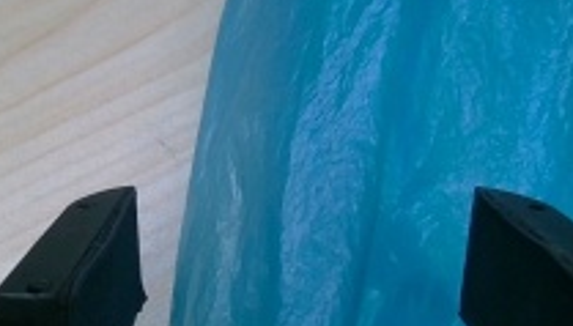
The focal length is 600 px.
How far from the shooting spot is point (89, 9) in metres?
0.176

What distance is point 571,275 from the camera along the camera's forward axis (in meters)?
0.074

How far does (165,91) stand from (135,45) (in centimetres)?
1.9

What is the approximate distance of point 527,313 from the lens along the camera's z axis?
0.082 metres

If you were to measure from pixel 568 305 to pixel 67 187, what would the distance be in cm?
11.4

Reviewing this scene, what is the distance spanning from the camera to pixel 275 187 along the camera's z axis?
0.124 metres

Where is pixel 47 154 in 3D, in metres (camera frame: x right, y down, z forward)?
(-0.061, -0.002, 0.149)

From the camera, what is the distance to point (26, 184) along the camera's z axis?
0.144 m

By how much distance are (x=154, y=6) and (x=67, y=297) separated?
5.05 inches

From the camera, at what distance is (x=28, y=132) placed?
0.499ft

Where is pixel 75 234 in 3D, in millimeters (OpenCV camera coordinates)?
(-30, 10, 83)

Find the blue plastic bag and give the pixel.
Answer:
[494,149]

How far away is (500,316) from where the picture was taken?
89 millimetres

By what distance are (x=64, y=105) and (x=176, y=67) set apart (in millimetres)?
32

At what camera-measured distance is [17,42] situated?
16.8 cm
